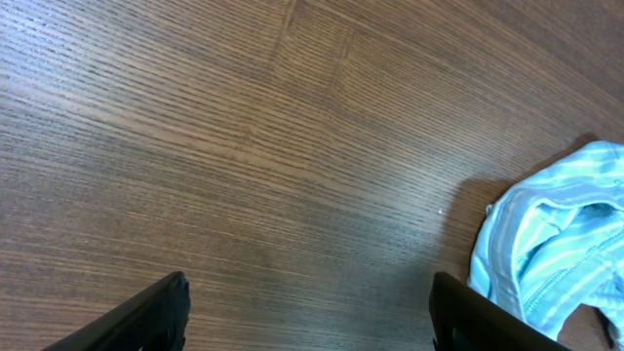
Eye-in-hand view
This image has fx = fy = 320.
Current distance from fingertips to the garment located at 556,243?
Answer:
23.7 centimetres
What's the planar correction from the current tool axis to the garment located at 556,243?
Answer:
right: 18.7 centimetres, then down: 7.9 centimetres
